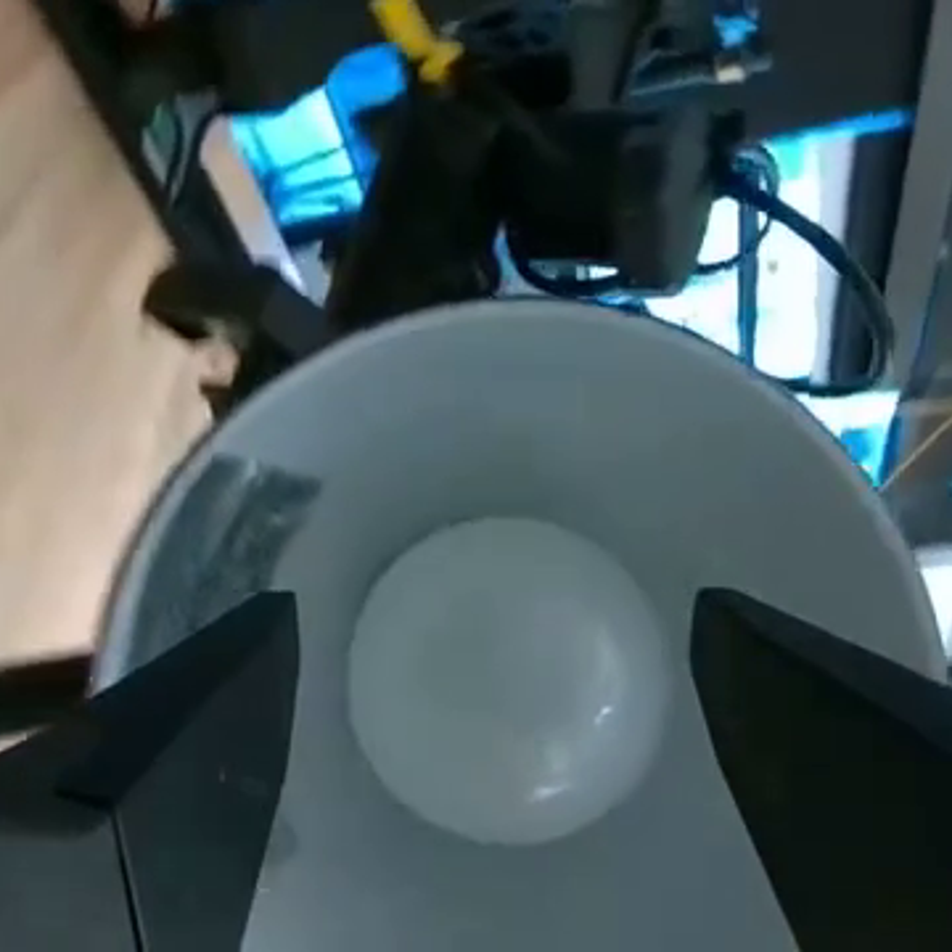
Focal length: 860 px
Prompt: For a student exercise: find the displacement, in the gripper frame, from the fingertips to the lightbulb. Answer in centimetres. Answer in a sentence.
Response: Shift 0.1 cm left, 5.2 cm down and 4.4 cm forward.

